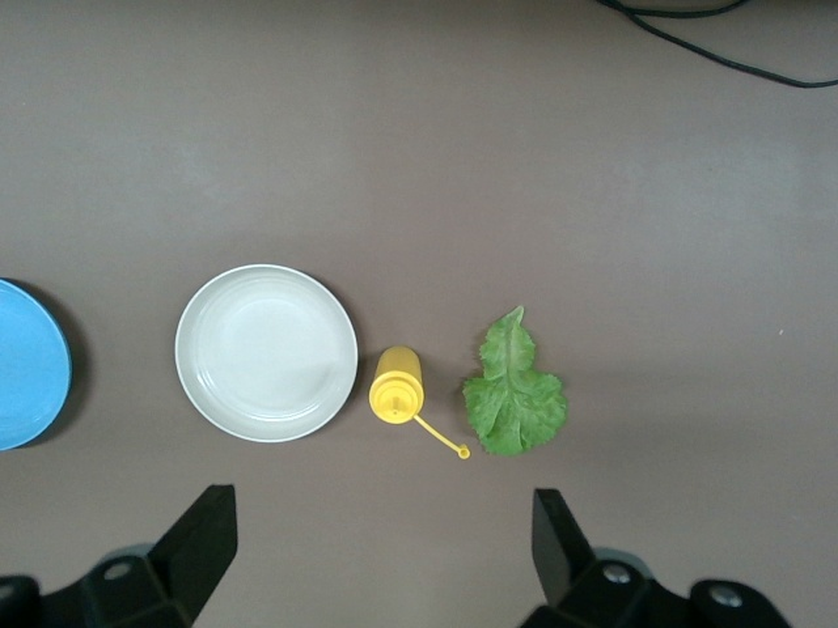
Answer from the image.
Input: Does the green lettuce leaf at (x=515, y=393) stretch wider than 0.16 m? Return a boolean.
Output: false
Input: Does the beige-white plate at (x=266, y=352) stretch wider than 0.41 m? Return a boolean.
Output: false
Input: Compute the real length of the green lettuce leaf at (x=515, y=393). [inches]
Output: 5.5 in
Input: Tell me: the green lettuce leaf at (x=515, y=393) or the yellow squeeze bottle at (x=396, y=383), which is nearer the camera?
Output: the yellow squeeze bottle
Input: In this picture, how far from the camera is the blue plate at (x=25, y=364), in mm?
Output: 556 mm
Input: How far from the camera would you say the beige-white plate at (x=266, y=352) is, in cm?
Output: 56.9 cm
